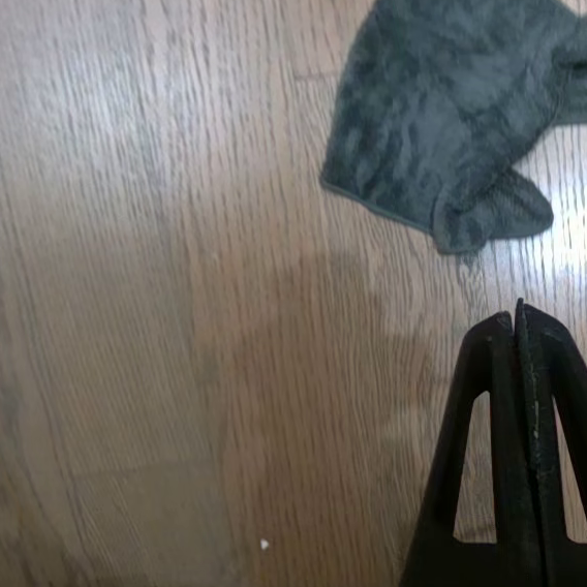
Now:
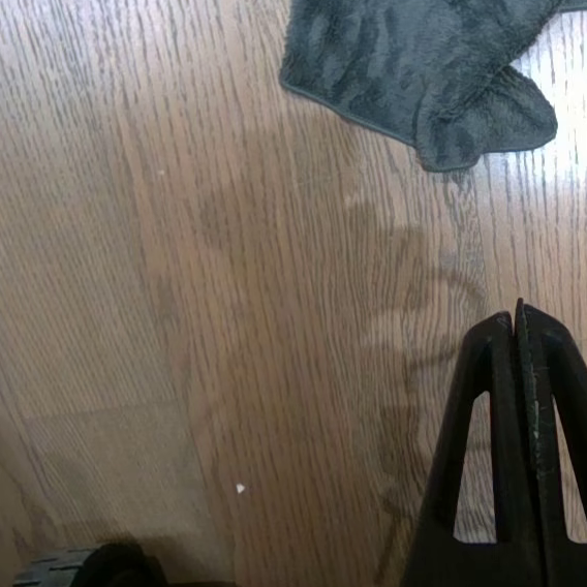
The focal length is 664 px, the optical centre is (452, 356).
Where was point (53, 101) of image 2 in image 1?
[130, 198]
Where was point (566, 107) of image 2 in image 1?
[561, 203]
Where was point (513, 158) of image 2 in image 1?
[515, 244]
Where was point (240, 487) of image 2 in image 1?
[264, 543]
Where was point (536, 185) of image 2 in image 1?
[536, 267]
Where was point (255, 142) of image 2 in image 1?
[296, 231]
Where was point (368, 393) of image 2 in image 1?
[386, 452]
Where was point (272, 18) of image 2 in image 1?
[316, 131]
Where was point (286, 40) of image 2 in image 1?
[327, 149]
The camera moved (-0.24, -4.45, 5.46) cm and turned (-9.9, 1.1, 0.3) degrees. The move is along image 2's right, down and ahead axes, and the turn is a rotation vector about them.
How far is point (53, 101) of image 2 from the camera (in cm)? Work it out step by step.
In image 1: (130, 198)
Lens distortion: small
Without the rotation = (130, 198) rotated by (9.9, -1.1, -0.3) degrees = (93, 70)
Disparity in x = 93 - 53 = 40 px
Pixels from centre = 93 - 452 = -359 px
Depth = (focal length * move right - pixels from centre * move ahead) / disparity = (664 * (-0.24) - (-359) * 5.46) / 40 = (-159.36 - (-1960.14)) / 40 = 1800.78 / 40 = 45.0 cm
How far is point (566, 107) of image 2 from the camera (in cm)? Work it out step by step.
In image 1: (561, 203)
Lens distortion: small
Without the rotation = (561, 203) rotated by (9.9, -1.1, -0.3) degrees = (553, 76)
Disparity in y = 76 - 107 = -31 px
Pixels from centre = 76 - 356 = -280 px
Depth = (focal length * move down - pixels from centre * move ahead) / disparity = (664 * (-4.45) - (-280) * 5.46) / (-31) = (-2954.8 - (-1528.8)) / (-31) = -1426 / (-31) = 46.0 cm
